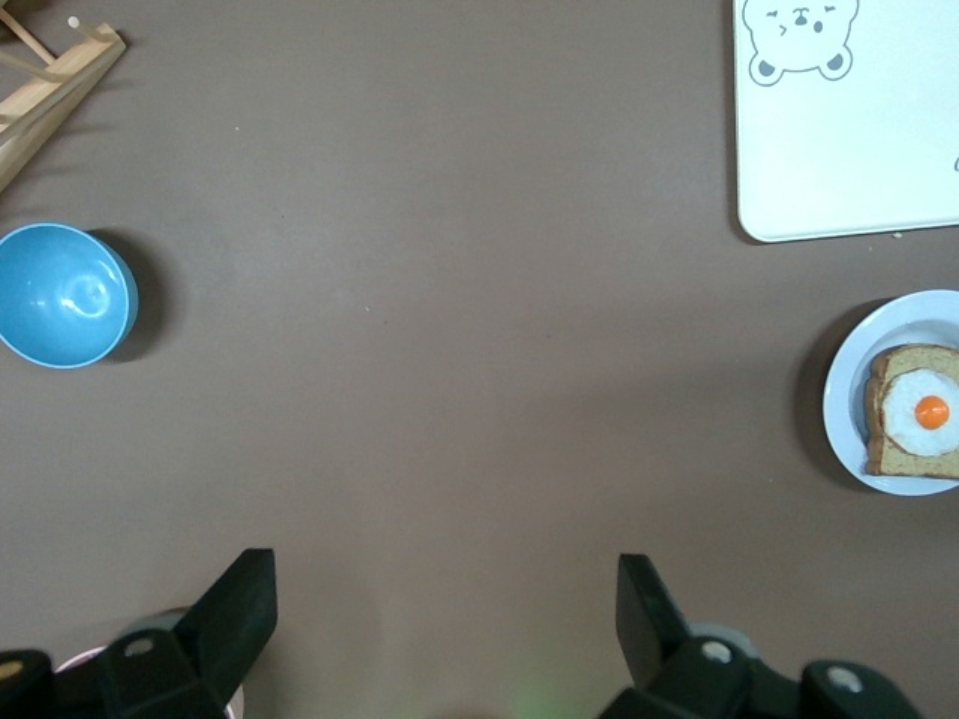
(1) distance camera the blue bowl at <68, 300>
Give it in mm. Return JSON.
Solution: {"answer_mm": 576}
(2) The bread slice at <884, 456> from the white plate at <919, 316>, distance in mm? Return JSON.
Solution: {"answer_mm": 147}
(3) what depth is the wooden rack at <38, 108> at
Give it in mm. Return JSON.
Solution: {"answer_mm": 533}
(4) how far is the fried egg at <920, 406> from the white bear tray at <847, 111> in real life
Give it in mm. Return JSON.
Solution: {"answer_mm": 311}
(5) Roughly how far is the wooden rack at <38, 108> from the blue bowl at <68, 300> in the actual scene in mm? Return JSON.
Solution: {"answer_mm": 178}
